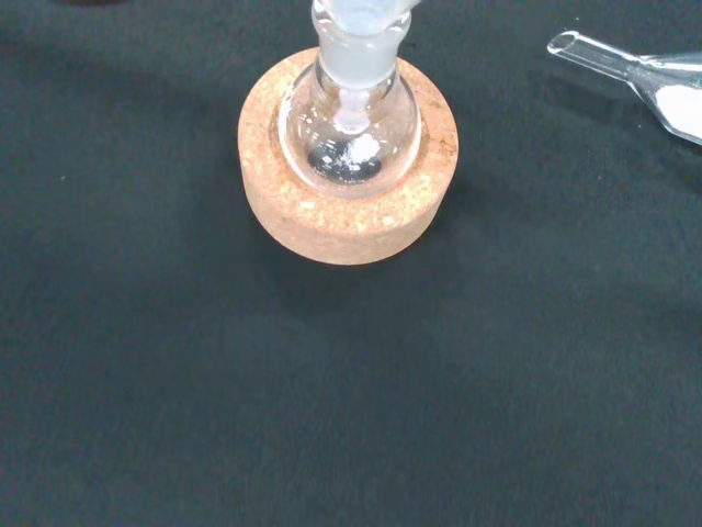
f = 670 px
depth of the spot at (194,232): 25.1 cm
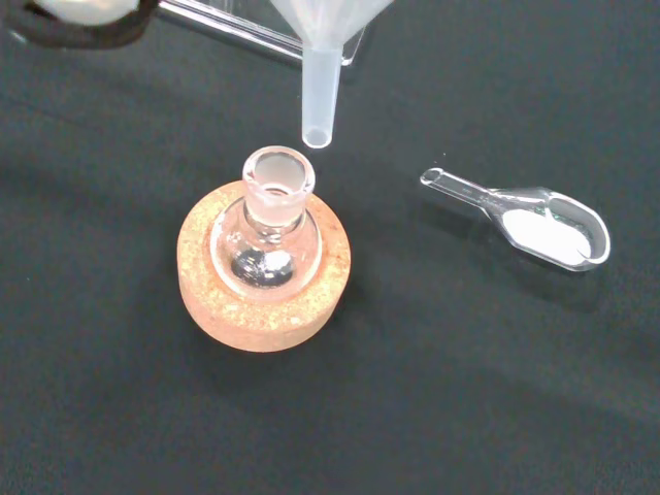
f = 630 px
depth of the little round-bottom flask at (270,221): 24.6 cm
